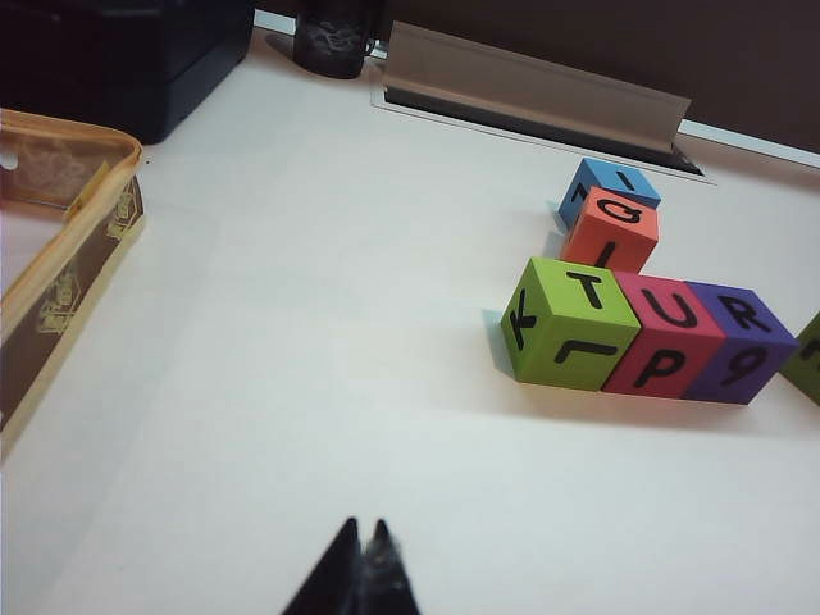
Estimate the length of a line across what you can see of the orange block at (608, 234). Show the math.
Actual size ≈ 5.3 cm
Opposite edges: (576, 222), (652, 251)
Size in pixels = sqrt((652 - 576)^2 + (251 - 222)^2) = 81 px
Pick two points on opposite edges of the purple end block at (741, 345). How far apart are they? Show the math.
Actual size ≈ 6.9 cm
Opposite edges: (740, 403), (743, 289)
Size in pixels = sqrt((743 - 740)^2 + (403 - 289)^2) = 114 px
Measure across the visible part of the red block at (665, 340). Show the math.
Actual size ≈ 6.8 cm
Opposite edges: (660, 396), (672, 280)
Size in pixels = sqrt((672 - 660)^2 + (396 - 280)^2) = 117 px
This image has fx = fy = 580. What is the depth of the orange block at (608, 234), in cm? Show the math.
Depth = focal length * actual size / size in pixels = 580 * 5.3 / 81 = 38.0 cm
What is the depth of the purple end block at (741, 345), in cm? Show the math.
Depth = focal length * actual size / size in pixels = 580 * 6.9 / 114 = 35.1 cm
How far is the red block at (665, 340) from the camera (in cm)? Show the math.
Depth = focal length * actual size / size in pixels = 580 * 6.8 / 117 = 33.7 cm
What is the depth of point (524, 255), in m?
0.43
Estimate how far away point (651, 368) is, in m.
0.32
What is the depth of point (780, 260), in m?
0.54
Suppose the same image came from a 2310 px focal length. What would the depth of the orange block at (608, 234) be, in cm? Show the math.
Depth = focal length * actual size / size in pixels = 2310 * 5.3 / 81 = 151.1 cm
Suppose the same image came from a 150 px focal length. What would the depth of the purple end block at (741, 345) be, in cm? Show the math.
Depth = focal length * actual size / size in pixels = 150 * 6.9 / 114 = 9.1 cm
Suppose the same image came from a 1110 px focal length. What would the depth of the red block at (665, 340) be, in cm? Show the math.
Depth = focal length * actual size / size in pixels = 1110 * 6.8 / 117 = 64.5 cm
